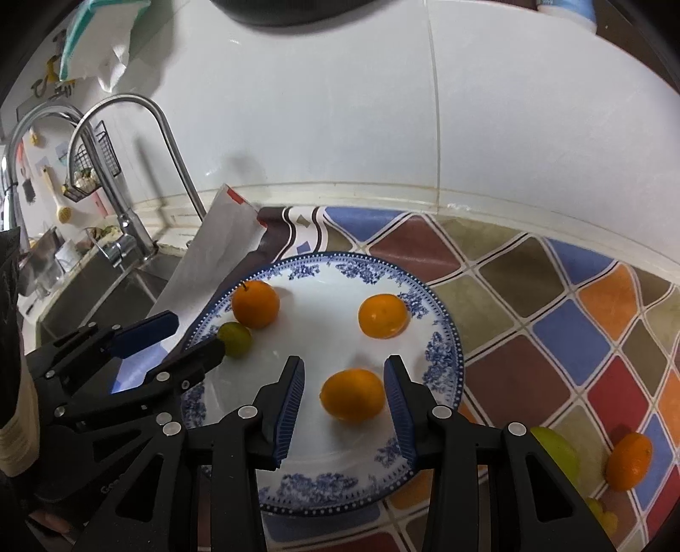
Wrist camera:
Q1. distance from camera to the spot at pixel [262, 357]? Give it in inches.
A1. About 7.6 inches

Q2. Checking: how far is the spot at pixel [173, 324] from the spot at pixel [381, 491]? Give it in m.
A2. About 0.171 metres

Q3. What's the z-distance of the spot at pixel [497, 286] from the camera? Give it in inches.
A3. About 8.1 inches

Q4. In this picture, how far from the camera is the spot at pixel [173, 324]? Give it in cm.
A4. About 15.8 centimetres

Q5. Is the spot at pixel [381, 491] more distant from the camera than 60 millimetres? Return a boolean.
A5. True

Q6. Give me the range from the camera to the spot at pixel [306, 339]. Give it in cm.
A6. About 19.9 centimetres

